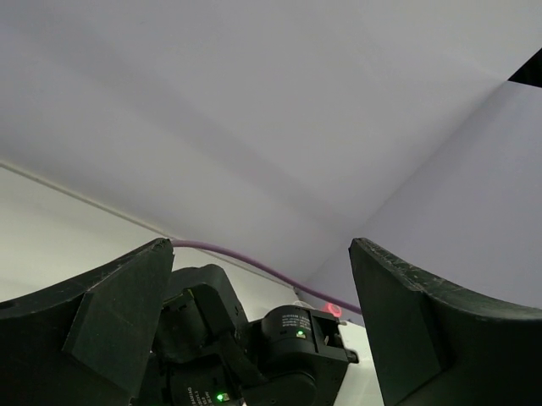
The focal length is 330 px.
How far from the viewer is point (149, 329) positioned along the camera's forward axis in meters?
0.123

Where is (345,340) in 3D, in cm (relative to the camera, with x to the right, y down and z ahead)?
(5.9, 11.0, 27.3)

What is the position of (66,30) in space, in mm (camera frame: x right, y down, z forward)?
(-344, -296, 545)

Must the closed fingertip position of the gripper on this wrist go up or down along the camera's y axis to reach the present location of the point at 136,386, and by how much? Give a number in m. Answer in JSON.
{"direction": "down", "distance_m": 0.046}

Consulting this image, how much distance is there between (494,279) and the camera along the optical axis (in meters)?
0.788

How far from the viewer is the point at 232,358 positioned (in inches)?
9.48

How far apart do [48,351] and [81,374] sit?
0.016 metres

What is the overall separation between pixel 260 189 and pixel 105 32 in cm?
47.5

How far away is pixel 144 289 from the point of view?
11.9 cm

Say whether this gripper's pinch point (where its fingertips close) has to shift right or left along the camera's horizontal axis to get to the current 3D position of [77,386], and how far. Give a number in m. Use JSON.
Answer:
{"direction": "left", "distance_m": 0.042}

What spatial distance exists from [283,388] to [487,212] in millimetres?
839

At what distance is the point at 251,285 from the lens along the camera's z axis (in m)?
0.915

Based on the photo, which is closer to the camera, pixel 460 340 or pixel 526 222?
pixel 460 340

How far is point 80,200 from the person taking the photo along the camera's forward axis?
674mm

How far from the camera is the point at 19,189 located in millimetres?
568

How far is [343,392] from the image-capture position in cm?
25.2

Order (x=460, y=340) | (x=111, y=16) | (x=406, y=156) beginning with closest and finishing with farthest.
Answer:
(x=460, y=340) < (x=111, y=16) < (x=406, y=156)

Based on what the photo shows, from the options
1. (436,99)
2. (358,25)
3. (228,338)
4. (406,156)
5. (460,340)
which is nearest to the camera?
(460,340)

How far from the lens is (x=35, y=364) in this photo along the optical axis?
0.065 m

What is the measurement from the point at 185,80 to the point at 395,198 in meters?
0.734

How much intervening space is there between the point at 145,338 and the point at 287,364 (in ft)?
0.494

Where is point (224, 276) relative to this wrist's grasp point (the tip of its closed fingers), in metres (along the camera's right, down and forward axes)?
(-0.033, 0.039, 0.119)

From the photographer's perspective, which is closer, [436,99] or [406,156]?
[436,99]

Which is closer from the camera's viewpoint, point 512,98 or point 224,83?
point 224,83

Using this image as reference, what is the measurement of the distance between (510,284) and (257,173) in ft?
2.153

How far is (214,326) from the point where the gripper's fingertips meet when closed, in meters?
0.122

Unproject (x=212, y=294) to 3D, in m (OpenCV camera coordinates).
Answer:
(-0.043, 0.062, 0.237)
